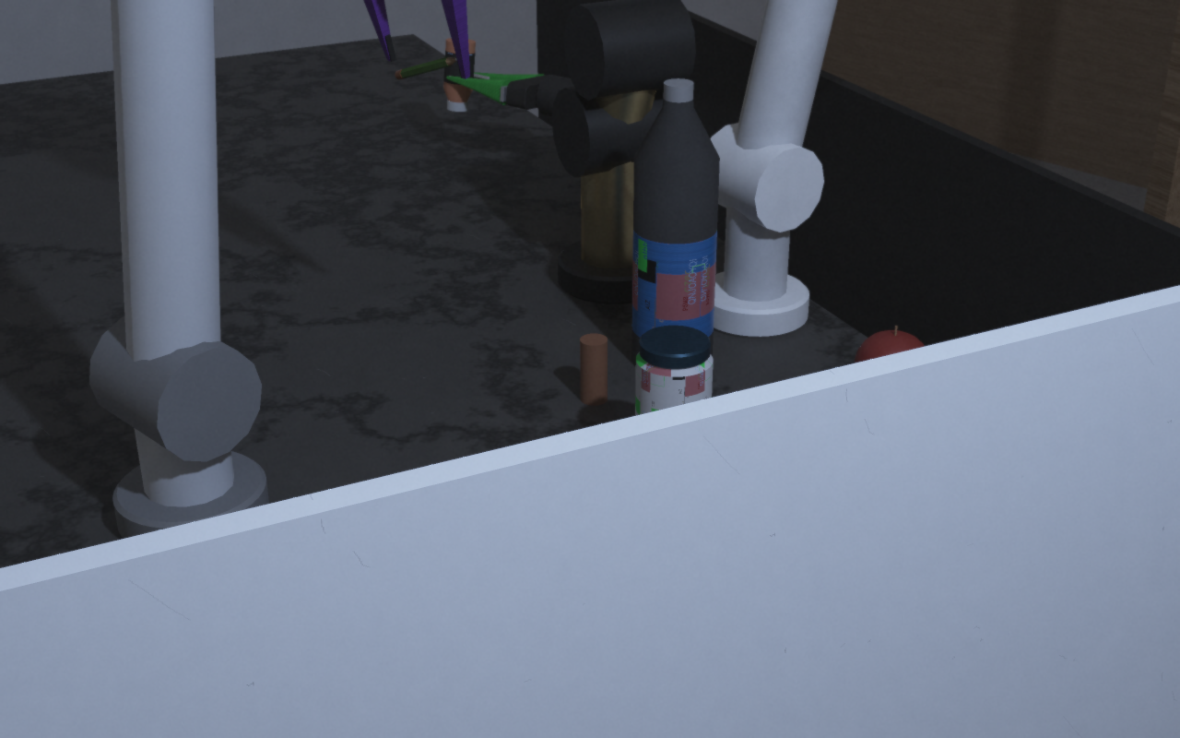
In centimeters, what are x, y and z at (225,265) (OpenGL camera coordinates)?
(-45.8, 13.0, -189.2)

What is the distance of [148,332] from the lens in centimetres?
125.0

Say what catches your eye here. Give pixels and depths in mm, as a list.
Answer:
- bottle [675, 220]: 1529 mm

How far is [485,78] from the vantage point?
2185mm

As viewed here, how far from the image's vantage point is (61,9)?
344.4 cm

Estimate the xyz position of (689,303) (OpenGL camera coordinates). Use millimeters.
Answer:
(104, 69, -1574)

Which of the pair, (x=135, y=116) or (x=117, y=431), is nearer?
(x=135, y=116)

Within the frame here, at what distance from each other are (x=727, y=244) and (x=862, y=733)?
0.77 m

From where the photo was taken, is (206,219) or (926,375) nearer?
(926,375)

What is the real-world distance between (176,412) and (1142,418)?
75.6 centimetres

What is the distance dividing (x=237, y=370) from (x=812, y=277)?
118.9 cm

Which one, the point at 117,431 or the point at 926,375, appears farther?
the point at 117,431

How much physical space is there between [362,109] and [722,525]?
1715 millimetres

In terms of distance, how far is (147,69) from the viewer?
1.17 metres

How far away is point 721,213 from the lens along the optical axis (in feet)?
8.18

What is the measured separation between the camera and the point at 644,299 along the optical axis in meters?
1.58

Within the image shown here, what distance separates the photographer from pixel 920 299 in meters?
2.04

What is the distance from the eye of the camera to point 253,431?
151.2 centimetres
